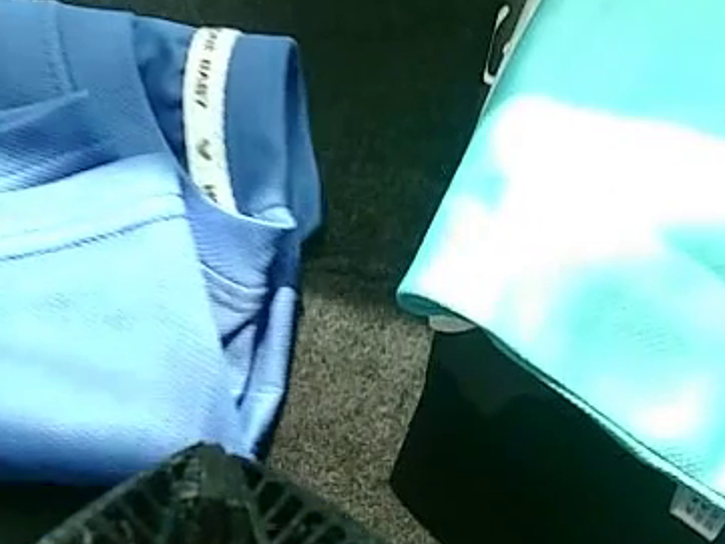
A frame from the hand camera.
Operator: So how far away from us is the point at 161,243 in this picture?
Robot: Close to 23 centimeters.
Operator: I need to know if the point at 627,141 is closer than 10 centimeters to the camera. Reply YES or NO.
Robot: NO.
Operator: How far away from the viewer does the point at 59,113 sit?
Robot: About 23 centimeters.
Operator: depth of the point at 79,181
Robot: Estimated at 23 centimeters.
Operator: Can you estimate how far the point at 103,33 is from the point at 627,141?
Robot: Looks like 13 centimeters.
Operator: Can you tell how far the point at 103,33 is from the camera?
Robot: Roughly 24 centimeters.
